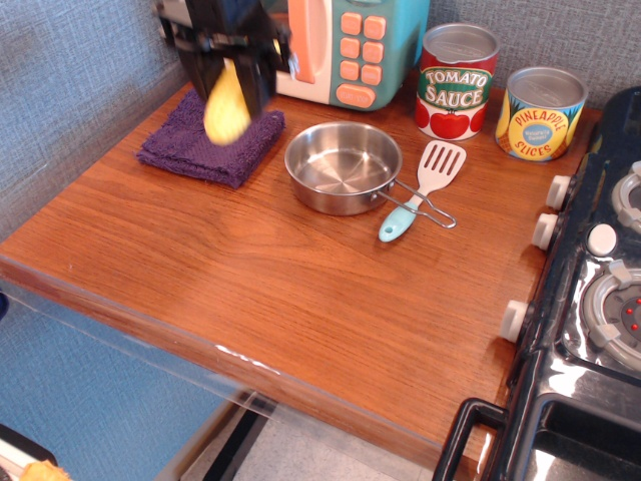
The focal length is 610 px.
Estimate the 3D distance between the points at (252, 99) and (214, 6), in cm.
6.6
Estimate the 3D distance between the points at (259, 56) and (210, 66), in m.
0.056
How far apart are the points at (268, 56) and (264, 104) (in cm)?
4.4
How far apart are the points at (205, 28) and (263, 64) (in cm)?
4.1
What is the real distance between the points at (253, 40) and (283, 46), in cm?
1.9
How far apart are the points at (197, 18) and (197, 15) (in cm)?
0.2
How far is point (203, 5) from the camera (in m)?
0.362
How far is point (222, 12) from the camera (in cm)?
36.1
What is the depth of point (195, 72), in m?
0.410
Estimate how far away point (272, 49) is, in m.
0.390
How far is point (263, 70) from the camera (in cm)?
38.8
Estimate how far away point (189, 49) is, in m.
0.396
